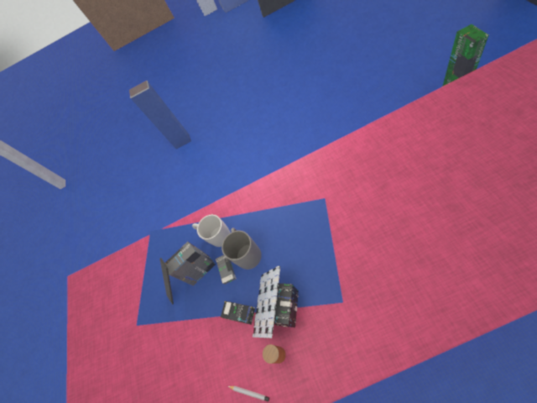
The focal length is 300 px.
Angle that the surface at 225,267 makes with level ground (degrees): 1
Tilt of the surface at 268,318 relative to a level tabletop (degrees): 53
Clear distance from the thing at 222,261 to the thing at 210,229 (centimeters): 4
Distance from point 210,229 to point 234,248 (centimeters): 13
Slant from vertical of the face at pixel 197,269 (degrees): 0
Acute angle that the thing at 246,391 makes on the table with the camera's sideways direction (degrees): 13
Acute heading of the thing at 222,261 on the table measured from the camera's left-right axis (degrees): 69
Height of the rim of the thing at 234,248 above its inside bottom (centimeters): 11
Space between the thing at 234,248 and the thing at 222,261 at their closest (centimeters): 2
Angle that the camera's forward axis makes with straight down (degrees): 33
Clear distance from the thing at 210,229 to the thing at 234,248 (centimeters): 3
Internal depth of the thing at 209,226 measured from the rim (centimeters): 8
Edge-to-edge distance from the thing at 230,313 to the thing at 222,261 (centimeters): 6
